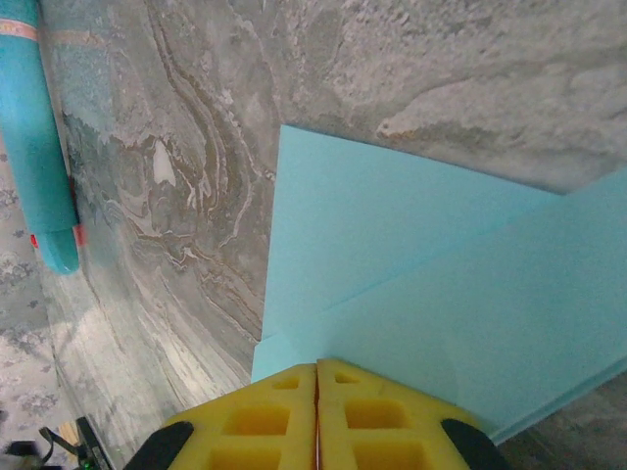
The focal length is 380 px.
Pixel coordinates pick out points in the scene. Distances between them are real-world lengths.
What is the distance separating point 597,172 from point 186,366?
170 mm

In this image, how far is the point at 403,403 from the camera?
0.07 m

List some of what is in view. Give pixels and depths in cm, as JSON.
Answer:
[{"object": "stick", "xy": [34, 128], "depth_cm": 26.2}, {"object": "paper plane", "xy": [421, 284], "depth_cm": 7.0}]

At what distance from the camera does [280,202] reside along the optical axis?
0.10m

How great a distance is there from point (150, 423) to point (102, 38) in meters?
0.22

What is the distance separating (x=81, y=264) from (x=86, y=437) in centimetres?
25.8

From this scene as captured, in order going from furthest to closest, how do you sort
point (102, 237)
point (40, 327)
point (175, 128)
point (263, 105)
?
1. point (40, 327)
2. point (102, 237)
3. point (175, 128)
4. point (263, 105)

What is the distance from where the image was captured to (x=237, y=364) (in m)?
0.13

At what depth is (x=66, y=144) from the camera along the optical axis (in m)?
0.28

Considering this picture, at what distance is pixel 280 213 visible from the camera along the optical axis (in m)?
0.10

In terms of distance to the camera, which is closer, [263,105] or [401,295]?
[401,295]

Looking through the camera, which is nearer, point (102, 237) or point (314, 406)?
point (314, 406)

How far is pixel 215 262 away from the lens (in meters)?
0.13

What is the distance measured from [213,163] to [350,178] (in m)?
0.06

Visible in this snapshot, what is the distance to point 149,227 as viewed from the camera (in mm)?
177

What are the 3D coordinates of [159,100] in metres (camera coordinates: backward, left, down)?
(-0.145, 0.059, -0.052)

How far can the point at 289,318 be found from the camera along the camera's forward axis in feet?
0.34

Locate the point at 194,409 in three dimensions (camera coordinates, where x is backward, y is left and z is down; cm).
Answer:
(-6.9, 2.2, 3.2)
